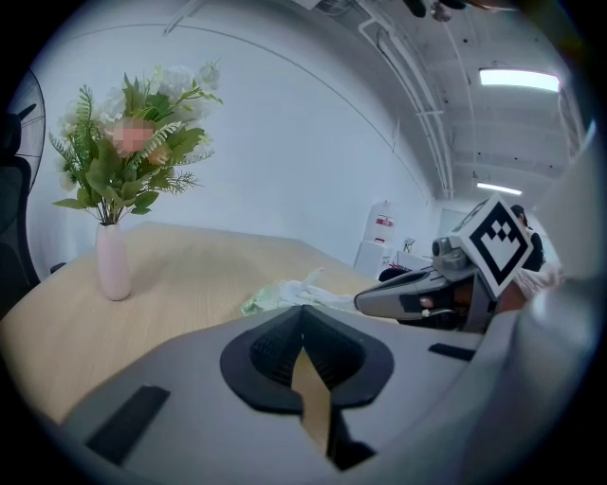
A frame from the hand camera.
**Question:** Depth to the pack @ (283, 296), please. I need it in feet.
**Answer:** 0.6

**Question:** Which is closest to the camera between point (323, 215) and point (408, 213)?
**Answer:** point (323, 215)

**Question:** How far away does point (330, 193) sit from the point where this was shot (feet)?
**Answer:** 3.8

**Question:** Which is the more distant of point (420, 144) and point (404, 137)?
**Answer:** point (420, 144)

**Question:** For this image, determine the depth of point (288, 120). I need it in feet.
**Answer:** 2.7

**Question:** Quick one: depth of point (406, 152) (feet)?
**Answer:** 5.8

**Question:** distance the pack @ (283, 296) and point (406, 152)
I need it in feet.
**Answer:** 9.1

